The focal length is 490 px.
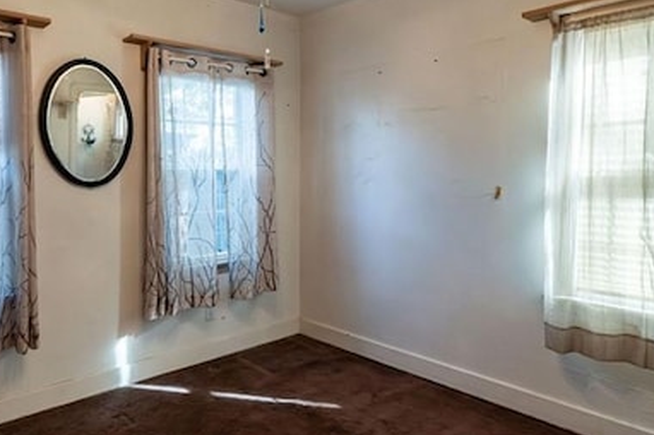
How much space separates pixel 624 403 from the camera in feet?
8.19

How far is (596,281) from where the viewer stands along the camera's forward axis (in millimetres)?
2484

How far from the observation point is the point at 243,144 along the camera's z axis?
3.36 m

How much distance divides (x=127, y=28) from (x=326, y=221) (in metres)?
1.95

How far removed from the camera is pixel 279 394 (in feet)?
9.57

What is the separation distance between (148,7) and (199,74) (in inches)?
19.9

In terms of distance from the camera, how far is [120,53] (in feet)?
9.07

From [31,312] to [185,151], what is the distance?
1.27 m

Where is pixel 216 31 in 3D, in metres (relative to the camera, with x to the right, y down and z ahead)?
(-0.77, -1.28, 3.24)

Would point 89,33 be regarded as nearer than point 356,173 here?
Yes

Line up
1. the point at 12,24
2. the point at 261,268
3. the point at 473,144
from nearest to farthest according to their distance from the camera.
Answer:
the point at 12,24
the point at 473,144
the point at 261,268

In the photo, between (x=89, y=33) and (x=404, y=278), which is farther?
(x=404, y=278)

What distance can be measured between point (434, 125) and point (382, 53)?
64cm

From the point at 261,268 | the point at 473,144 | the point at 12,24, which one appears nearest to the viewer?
the point at 12,24

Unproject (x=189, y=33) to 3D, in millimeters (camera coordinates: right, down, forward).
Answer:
(-922, -1223, 3094)

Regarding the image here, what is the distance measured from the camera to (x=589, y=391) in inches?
102

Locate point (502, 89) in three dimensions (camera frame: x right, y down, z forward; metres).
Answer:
(0.95, -0.71, 2.78)

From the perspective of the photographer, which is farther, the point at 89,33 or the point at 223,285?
the point at 223,285

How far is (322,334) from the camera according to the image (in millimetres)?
3849

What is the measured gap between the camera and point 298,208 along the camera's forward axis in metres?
3.95

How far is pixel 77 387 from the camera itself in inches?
107

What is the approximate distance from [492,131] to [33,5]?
8.57 feet

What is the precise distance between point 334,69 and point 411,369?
2.16 m
